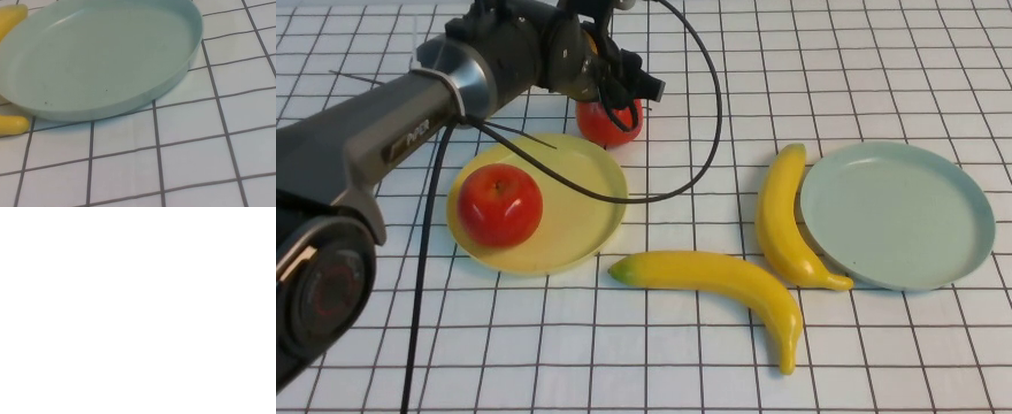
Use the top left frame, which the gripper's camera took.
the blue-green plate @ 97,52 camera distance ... 42.4 cm.
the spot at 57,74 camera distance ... 41.0 cm.
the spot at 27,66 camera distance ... 42.7 cm.
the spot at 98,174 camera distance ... 31.3 cm.
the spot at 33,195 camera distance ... 31.1 cm.
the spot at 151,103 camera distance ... 35.7 cm.
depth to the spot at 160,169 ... 30.5 cm.
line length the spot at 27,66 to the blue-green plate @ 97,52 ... 6.6 cm.
